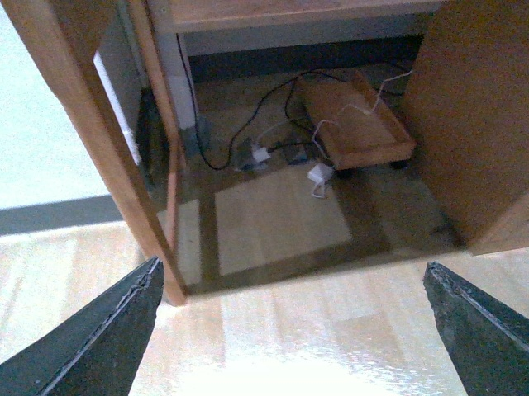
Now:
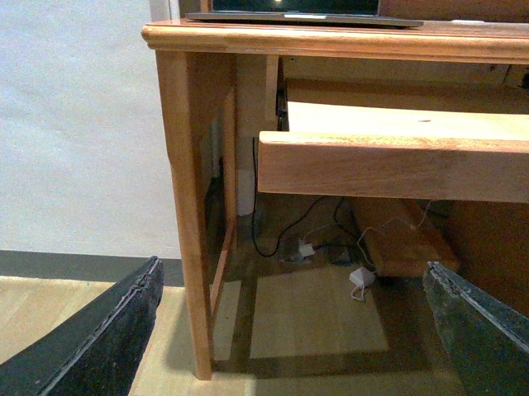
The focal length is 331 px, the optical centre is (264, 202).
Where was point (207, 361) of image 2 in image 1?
[178, 290]
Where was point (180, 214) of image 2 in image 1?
[96, 157]
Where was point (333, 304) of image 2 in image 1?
[295, 206]
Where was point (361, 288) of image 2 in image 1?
[321, 184]
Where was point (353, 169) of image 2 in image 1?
moved
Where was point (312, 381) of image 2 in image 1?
[285, 284]
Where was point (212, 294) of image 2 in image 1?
[168, 223]
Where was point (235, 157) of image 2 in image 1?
[160, 61]
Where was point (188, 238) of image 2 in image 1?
[115, 183]
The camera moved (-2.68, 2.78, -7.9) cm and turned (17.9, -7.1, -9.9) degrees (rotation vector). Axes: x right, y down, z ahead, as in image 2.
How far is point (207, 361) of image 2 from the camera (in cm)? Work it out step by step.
Same point in image 1: (178, 290)
Lens distortion: small
With the camera's turn undone = (178, 290) rotated by (-17.9, 7.1, 9.9) degrees = (187, 394)
Shift in y = 394 − 361 = 33 px
Pixels from centre = 394 − 202 = 192 px
Depth = (focal length × move down − pixels from centre × move ahead) ÷ shift = (331 × 2.78 − 192 × (-7.9)) ÷ 33 = (920.18 − (-1516.8)) ÷ 33 = 2436.98 ÷ 33 = 73.8 cm
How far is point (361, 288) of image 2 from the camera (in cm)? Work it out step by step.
Same point in image 1: (321, 184)
Lens distortion: small
With the camera's turn undone = (321, 184) rotated by (-17.9, 7.1, 9.9) degrees = (361, 305)
Shift in y = 305 − 288 = 17 px
Pixels from centre = 305 − 202 = 103 px
Depth = (focal length × move down − pixels from centre × move ahead) ÷ shift = (331 × 2.78 − 103 × (-7.9)) ÷ 17 = (920.18 − (-813.7)) ÷ 17 = 1733.88 ÷ 17 = 102.0 cm
